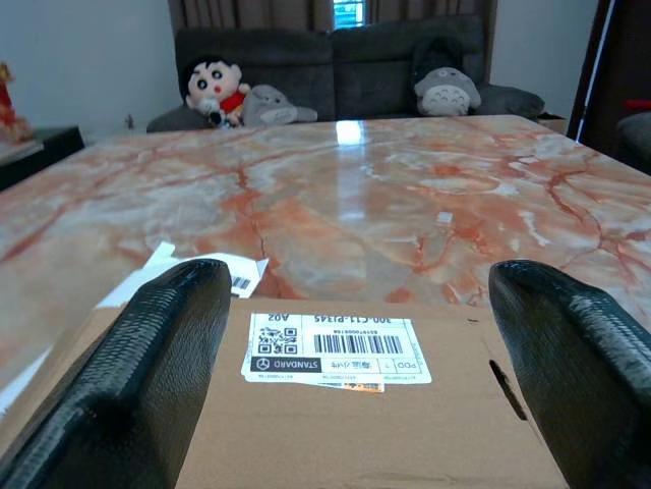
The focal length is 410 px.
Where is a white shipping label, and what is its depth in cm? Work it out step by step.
Position in the image: (337, 347)
Edge pixels: (247, 345), (423, 357)
Size in the image = √((423 - 247)² + (357 - 345)²) = 176 px
Actual size ≈ 9.6 cm
Depth = focal length × actual size / size in the image = 410 × 9.6 / 176 = 22.4 cm
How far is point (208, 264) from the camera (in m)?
0.09
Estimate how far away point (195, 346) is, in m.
0.08
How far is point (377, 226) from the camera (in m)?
0.41
